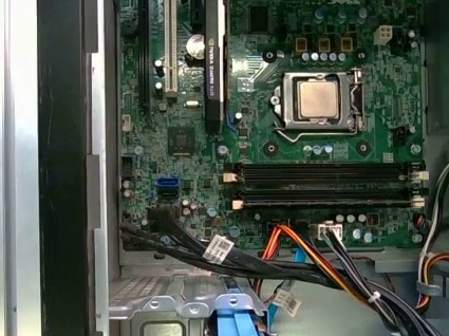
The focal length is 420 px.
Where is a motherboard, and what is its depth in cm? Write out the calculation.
Location: (270, 81)
Edge pixels: (120, 107), (423, 107)
Size in the image = 423 - 120 = 303 px
Physical size ≈ 24.5 cm
Distance from the camera = focal length * physical size / size in the image = 420 * 24.5 / 303 = 34.0 cm
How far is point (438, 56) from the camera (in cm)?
33.0
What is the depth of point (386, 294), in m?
0.286
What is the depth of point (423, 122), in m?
0.341
